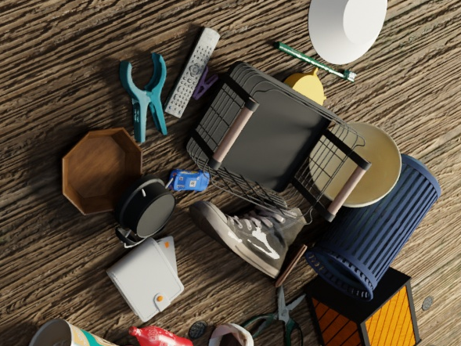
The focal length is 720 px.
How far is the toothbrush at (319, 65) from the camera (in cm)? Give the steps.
Opposite edges: (274, 44), (355, 78)
Physical span across the line of sight ~ 14.4 cm
Span in the image = sqrt((355 - 274)**2 + (78 - 44)**2) = 88 px
Distance from the camera = focal length * physical span / span in the image = 720 * 14.4 / 88 = 117.8 cm
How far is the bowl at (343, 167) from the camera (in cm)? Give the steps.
Opposite edges: (309, 164), (401, 164)
Physical span across the line of sight ~ 15.9 cm
Span in the image = 401 - 309 = 92 px
Distance from the camera = focal length * physical span / span in the image = 720 * 15.9 / 92 = 124.4 cm
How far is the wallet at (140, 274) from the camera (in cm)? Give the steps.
Opposite edges: (112, 281), (173, 239)
Physical span across the line of sight ~ 11.7 cm
Span in the image = sqrt((173 - 112)**2 + (281 - 239)**2) = 74 px
Distance from the camera = focal length * physical span / span in the image = 720 * 11.7 / 74 = 113.8 cm
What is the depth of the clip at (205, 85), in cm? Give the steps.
Opposite edges: (208, 67), (192, 99)
Physical span across the line of sight ~ 5.3 cm
Span in the image = sqrt((208 - 192)**2 + (99 - 67)**2) = 36 px
Distance from the camera = focal length * physical span / span in the image = 720 * 5.3 / 36 = 106.0 cm
